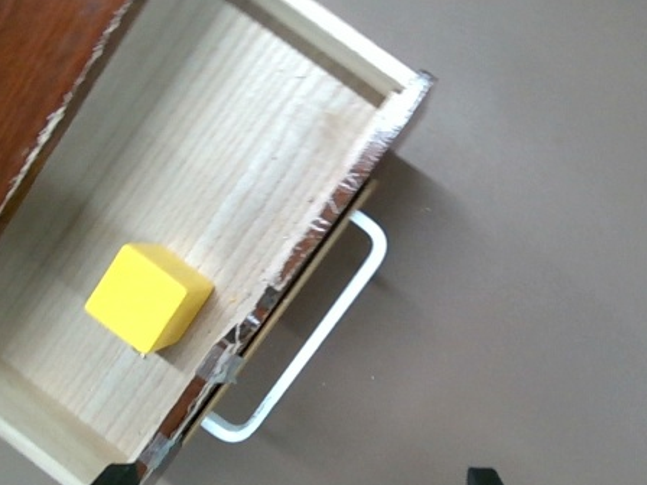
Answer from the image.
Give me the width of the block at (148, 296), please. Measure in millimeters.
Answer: Approximately 61 mm
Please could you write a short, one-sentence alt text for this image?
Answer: A yellow block sits inside an open wooden drawer with a white handle, seen from above.
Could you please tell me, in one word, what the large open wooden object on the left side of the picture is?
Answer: Drawer
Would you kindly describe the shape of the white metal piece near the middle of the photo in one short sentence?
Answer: It is a long, straight bar with rounded bends at both ends, like a wide U.
